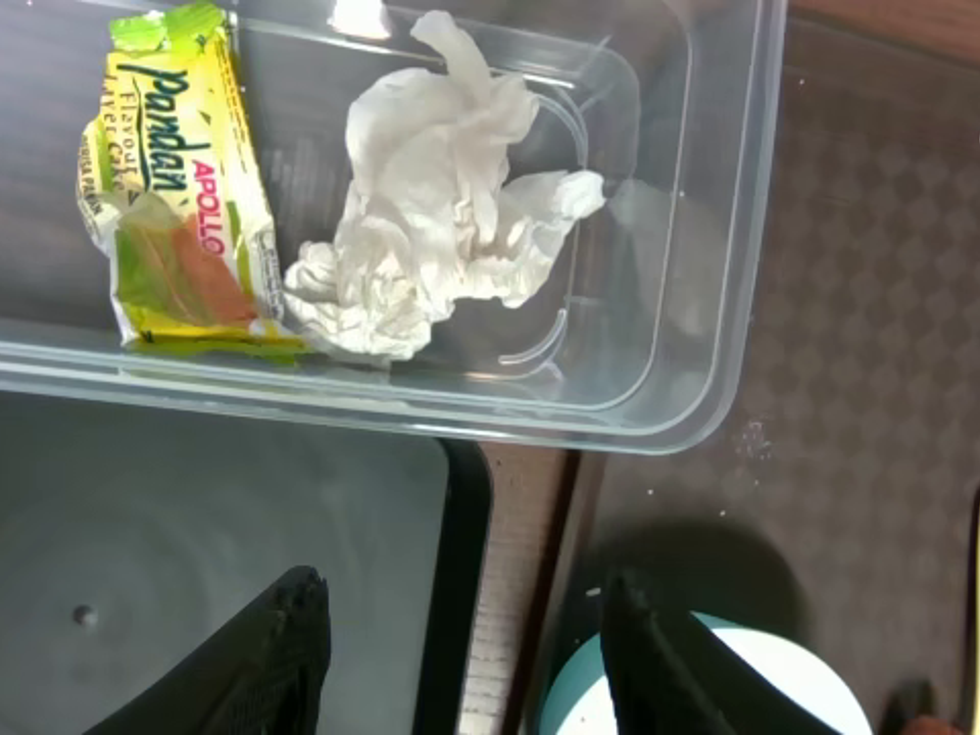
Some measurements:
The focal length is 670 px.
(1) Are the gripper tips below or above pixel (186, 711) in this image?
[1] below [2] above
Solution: 2
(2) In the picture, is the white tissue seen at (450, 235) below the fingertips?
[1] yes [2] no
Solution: 2
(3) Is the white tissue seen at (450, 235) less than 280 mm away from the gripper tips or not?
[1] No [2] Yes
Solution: 2
